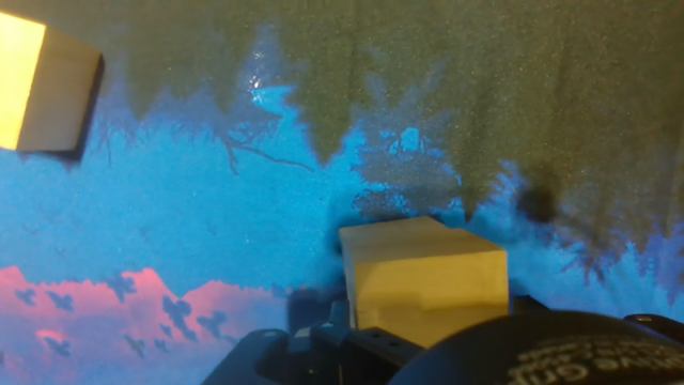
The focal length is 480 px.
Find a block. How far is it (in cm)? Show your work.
Position in the image: (48, 62)
Edges: (50, 28), (50, 150)
Apparent span = 150 - 28 = 122 px
Real span: about 6.2 cm
Depth = focal length * real span / apparent span = 480 * 6.2 / 122 = 24.4 cm
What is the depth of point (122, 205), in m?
0.285
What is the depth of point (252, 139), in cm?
28.9
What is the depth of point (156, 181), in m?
0.285
